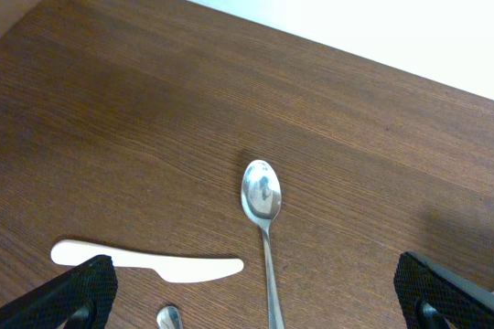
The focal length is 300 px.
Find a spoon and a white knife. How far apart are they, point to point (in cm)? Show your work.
Spoon: pixel (260, 187), depth ≈ 29.6 cm
White knife: pixel (180, 270), depth ≈ 27.6 cm
Difference across the image ≈ 10.6 cm
Depth difference = 29.6 - 27.6 = 2.0 cm
Total distance = sqrt(difference across the image^2 + depth difference^2) = sqrt(10.6^2 + 2.0^2) = 10.8 cm
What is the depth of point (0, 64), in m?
0.37
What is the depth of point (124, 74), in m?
0.38
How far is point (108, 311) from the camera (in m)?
0.09
